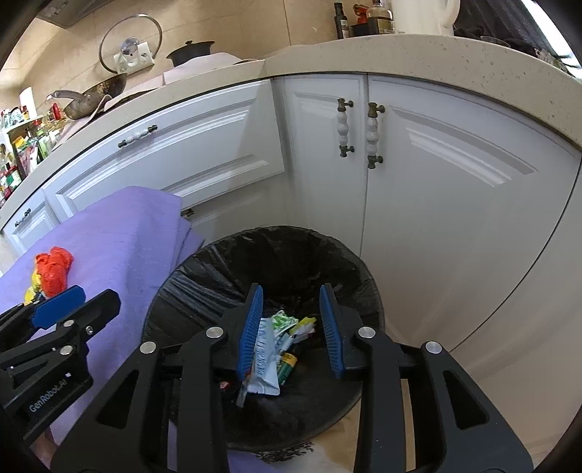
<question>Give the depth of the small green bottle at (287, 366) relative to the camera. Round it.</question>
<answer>26 centimetres</answer>
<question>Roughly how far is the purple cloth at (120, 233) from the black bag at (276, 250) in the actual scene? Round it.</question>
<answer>22 centimetres</answer>
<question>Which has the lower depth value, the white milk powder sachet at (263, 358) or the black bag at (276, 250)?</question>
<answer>the white milk powder sachet</answer>
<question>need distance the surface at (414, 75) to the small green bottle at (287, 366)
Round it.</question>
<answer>40 centimetres</answer>
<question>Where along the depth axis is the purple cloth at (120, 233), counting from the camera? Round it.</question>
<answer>22 centimetres</answer>
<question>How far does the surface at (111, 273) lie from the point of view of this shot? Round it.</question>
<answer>17 centimetres</answer>
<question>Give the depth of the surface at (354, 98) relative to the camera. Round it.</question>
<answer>33 centimetres</answer>
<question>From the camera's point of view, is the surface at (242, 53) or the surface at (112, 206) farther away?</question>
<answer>the surface at (242, 53)</answer>
